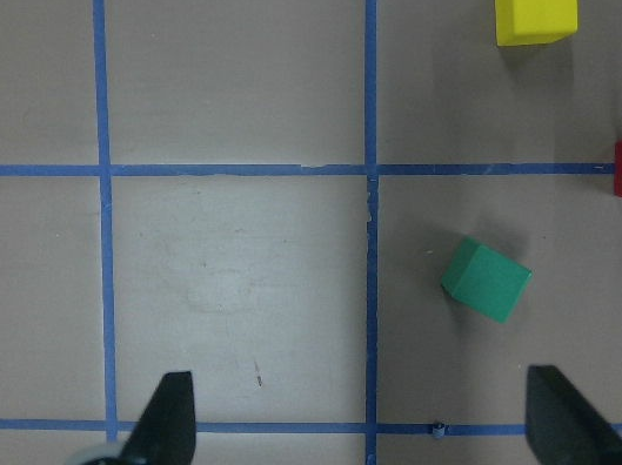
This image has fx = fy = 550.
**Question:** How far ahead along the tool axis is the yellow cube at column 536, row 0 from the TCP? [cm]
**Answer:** 28.5 centimeters.

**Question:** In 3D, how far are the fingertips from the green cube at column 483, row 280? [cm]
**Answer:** 30.4 centimeters.

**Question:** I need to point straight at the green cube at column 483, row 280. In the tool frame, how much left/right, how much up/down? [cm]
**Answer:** Right by 12.2 centimeters; down by 5.0 centimeters.

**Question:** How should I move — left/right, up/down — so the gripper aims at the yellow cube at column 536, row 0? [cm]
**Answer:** Right by 15.9 centimeters; up by 17.0 centimeters.

